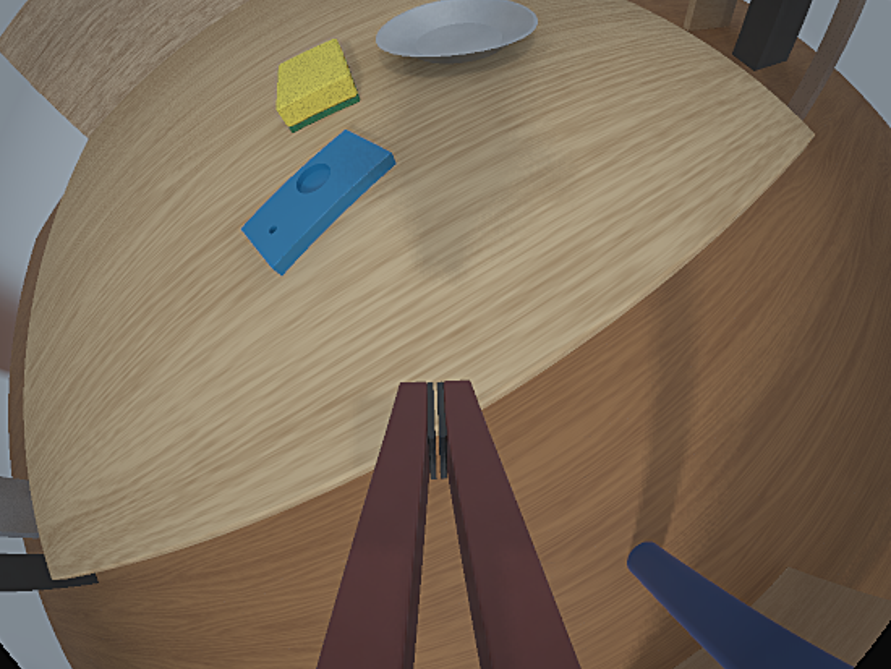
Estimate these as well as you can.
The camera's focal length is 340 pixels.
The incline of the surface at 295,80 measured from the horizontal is 0 deg.
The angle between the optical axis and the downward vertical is 18 deg.
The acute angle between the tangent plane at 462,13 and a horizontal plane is 33 deg.
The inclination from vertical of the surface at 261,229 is 89 deg.
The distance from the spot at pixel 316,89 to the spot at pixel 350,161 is 8.2 cm.
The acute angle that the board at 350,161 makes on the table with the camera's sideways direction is 47 deg.
